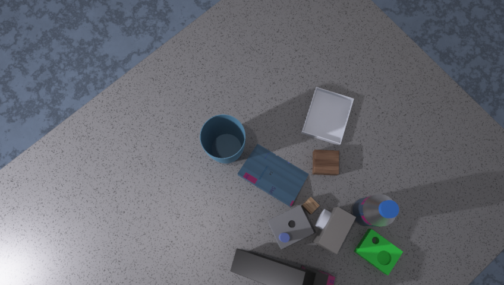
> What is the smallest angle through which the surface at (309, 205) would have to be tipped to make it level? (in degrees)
Approximately 0°.
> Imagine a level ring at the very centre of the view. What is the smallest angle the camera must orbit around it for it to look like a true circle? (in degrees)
Approximately 12°.
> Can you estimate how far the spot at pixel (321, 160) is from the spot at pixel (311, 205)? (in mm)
Approximately 94 millimetres.
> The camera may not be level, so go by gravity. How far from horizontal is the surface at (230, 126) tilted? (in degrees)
Approximately 84°.
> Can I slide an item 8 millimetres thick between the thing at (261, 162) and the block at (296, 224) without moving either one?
No.
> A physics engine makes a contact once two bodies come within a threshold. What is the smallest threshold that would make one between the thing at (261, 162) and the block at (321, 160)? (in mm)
Approximately 7 millimetres.
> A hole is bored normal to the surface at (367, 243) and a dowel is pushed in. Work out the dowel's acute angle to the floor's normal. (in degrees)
Approximately 1°.
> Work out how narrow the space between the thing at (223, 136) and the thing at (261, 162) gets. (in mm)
Approximately 15 millimetres.
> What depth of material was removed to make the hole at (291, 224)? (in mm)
Approximately 18 millimetres.
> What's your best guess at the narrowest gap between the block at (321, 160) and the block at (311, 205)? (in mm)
Approximately 48 millimetres.
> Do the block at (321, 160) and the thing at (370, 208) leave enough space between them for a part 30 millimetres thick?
Yes.
